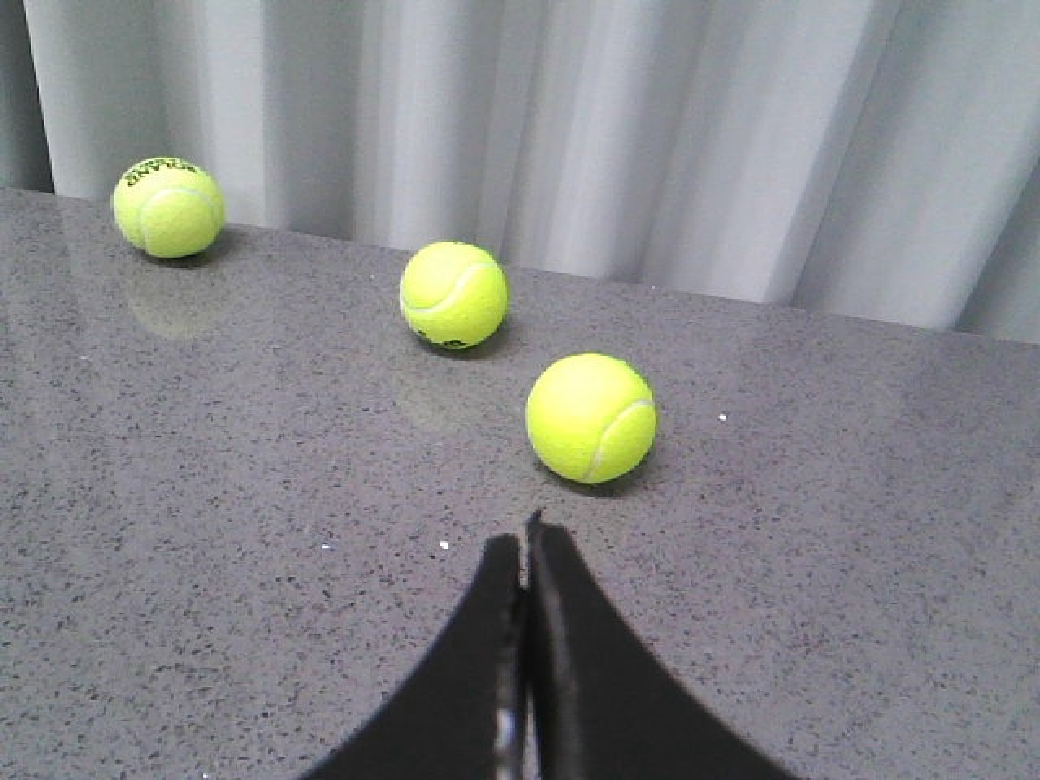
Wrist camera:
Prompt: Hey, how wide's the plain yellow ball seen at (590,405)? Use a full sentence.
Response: For the plain yellow ball seen at (590,405), the width is 64 mm.

